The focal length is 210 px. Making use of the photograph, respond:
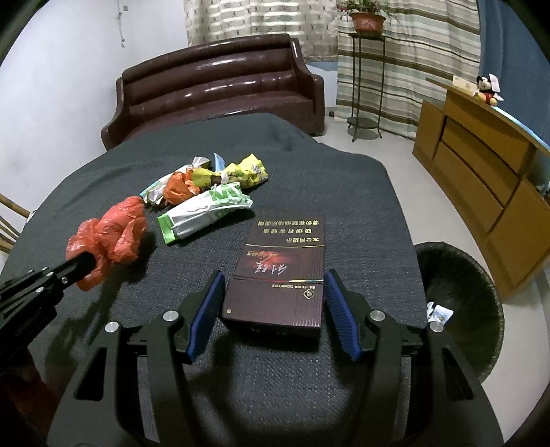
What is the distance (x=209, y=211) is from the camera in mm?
178

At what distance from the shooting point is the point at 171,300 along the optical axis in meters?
0.137

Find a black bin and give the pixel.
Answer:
[461, 306]

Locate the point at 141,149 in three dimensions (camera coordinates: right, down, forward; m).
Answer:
(-0.320, -0.173, 0.411)

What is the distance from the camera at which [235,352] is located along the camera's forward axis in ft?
0.357

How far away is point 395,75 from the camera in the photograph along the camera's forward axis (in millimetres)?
1271

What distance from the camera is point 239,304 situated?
10.1 cm

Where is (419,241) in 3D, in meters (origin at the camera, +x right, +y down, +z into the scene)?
(0.680, 0.091, 0.834)

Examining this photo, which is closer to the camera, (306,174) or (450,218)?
(306,174)

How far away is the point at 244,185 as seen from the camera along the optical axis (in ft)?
0.715

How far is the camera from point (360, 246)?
0.158m

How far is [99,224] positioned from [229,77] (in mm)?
2024

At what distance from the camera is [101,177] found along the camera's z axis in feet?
0.990

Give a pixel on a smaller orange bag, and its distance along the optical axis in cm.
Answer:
(179, 189), 18.9 cm

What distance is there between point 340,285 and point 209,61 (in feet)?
7.075

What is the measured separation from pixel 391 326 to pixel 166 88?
2.212 meters

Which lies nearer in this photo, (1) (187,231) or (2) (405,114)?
(1) (187,231)

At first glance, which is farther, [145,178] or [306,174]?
[145,178]

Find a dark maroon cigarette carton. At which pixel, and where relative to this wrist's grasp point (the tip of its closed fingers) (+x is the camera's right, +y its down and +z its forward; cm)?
(280, 275), offset (0.1, -0.8, -1.9)

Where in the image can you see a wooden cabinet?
(488,172)

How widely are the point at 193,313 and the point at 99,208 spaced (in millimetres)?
287

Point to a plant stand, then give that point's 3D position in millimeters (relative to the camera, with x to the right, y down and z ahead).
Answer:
[364,86], at (786, -1203, 1475)

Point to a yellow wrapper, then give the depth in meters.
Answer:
(244, 174), 0.214 meters
